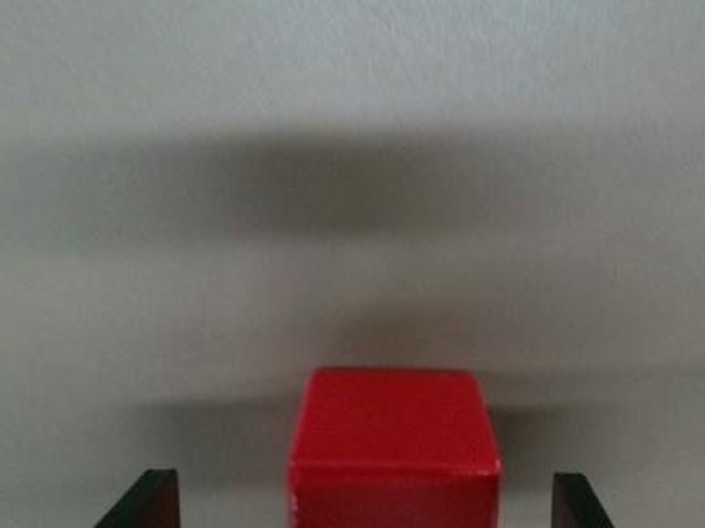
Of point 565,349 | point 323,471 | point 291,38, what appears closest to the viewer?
point 323,471

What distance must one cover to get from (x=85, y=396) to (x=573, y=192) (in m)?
0.15

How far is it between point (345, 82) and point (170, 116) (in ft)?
0.15

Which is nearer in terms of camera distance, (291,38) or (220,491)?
(291,38)

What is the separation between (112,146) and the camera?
0.17 m

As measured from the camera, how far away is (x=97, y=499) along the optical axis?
0.659 feet

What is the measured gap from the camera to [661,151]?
16.2cm

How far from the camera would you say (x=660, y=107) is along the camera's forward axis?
0.16 m

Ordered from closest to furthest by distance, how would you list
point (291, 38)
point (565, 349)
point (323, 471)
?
point (323, 471) < point (291, 38) < point (565, 349)

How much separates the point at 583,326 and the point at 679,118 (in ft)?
0.21

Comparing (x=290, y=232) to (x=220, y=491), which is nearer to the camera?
(x=290, y=232)

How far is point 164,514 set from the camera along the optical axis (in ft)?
0.48

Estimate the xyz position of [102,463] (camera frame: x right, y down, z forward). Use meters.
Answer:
(-0.074, 0.060, 0.197)

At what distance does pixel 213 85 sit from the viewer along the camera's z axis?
0.534ft

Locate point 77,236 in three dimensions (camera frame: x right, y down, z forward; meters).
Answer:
(-0.073, -0.008, 0.176)

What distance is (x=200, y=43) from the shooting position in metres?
0.16

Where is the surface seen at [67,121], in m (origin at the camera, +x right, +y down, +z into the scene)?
(-0.072, -0.036, 0.167)

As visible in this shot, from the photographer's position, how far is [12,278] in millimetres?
181

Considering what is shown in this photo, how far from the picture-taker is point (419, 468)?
0.14 meters

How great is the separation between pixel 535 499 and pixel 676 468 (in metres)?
0.04

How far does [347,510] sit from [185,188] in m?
0.09

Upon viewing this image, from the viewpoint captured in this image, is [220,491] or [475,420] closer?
[475,420]

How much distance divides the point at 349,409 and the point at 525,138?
84mm
